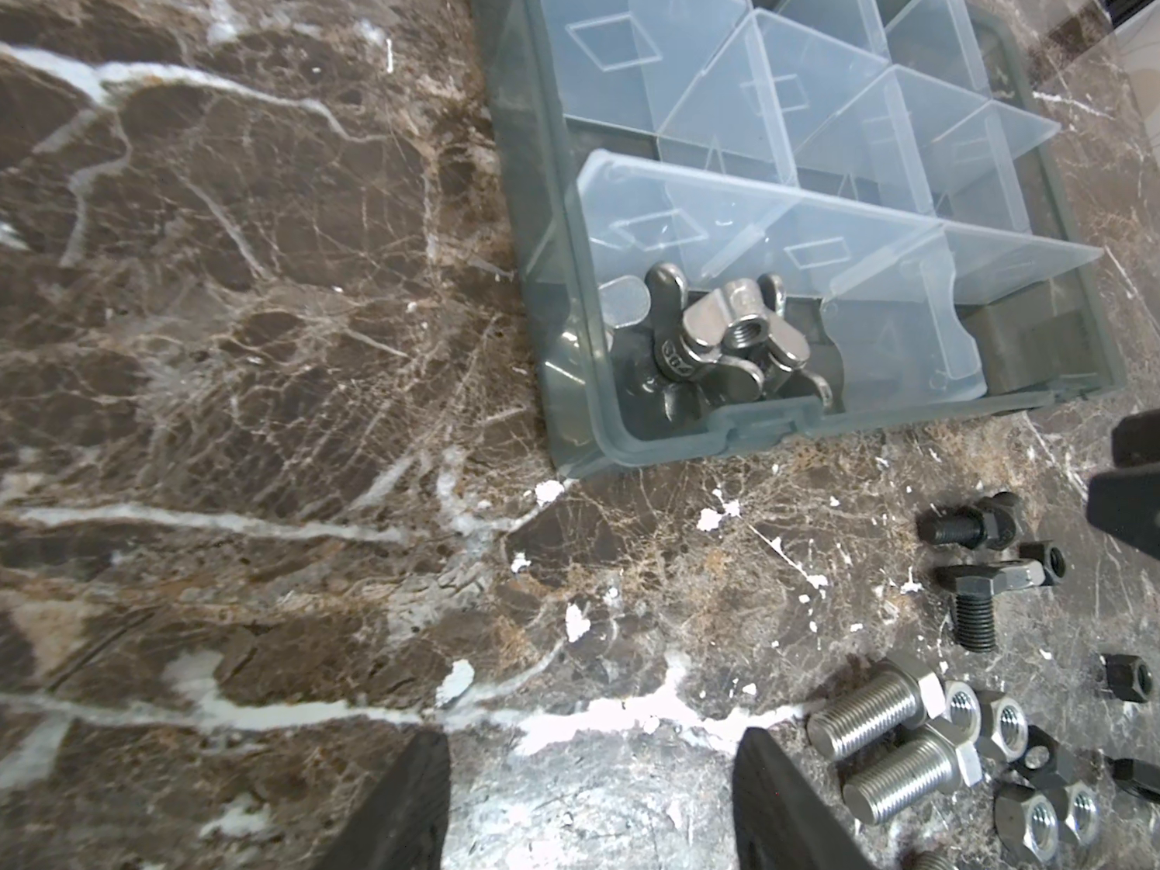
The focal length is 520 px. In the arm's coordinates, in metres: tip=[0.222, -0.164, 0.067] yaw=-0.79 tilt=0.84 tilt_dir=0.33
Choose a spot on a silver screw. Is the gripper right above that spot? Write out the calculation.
Silver screw: pixel (902, 696)
Spot straight below the gripper: (494, 709)
Error right in the image ≈ 0.149 m
Error up in the image ≈ -0.004 m
Image right, in the arm's axes = (cos(yaw), sin(yaw)) = (cos(-0.79), sin(-0.79)) = (0.704, -0.710)
Image up, in the arm's axes = (-sin(yaw), cos(yaw)) = (0.710, 0.704)
Move = error right × image right + error up × image up = 0.149 × (0.704, -0.710) + (-0.004) × (0.710, 0.704) = (0.102, -0.109) m
Target = tip + move = (0.222, -0.164) + (0.102, -0.109) = (0.324, -0.273) m
Length of the move = √(0.102² + (-0.109)²) = 0.149 m
Lined up (within 0.02 m)? 0.149 ≥ 0.02, so no
